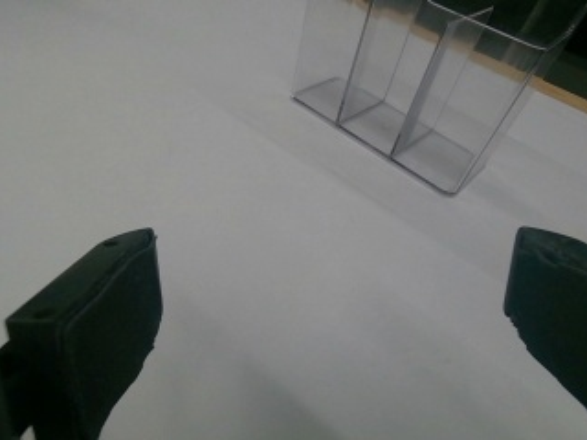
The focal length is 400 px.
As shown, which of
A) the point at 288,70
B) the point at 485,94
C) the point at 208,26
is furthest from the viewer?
the point at 208,26

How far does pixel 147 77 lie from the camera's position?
0.849 feet

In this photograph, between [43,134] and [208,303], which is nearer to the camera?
[208,303]

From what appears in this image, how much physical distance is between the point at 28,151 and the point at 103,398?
172 millimetres

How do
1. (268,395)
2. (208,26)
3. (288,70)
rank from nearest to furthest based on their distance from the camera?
(268,395) < (288,70) < (208,26)

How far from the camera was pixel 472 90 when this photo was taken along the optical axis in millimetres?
189

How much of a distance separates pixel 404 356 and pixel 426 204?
0.10 metres

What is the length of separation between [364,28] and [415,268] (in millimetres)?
128

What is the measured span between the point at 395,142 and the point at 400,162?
13 mm

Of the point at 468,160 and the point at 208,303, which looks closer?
the point at 208,303

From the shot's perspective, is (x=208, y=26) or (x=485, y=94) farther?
(x=208, y=26)

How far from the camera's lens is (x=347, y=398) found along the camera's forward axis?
138mm

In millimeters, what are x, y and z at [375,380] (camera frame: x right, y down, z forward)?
(30, 58, 144)

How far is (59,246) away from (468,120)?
0.638ft

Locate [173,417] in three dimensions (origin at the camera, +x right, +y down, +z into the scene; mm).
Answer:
(-37, 62, 124)

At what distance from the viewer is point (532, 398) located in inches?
5.90

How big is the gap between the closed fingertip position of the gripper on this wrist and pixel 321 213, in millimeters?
88

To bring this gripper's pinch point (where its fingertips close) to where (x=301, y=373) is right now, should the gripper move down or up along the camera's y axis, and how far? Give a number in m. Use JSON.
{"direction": "down", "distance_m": 0.048}

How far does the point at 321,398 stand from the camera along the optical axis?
13.7 cm

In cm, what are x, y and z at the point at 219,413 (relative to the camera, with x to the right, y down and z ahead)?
(-2.4, 6.2, 12.8)

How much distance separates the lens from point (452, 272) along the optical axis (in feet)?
0.62

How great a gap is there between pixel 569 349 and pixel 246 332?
0.339ft

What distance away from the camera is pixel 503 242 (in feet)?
0.69

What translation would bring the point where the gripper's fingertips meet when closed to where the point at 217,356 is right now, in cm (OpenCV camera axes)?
(-3.6, 4.2, 2.8)

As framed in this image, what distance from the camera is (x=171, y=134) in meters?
0.22

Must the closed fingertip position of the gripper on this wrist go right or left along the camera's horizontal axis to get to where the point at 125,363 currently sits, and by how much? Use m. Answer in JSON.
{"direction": "left", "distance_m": 0.041}

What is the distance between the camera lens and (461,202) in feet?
0.74
